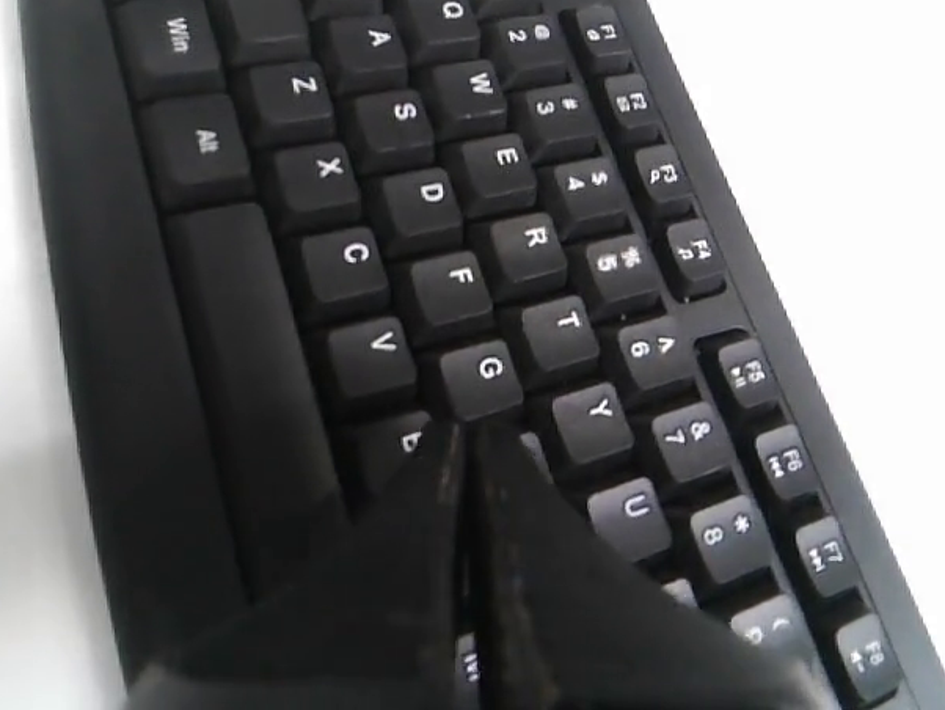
> Could you tell me the side and height adjustment to line the gripper up with the keyboard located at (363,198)? A rough figure will do.
21 mm to the left, 38 mm up
> After a 30 mm push forward along its pointing axis, is the end effector still shy of the keyboard? (yes/no)
Yes
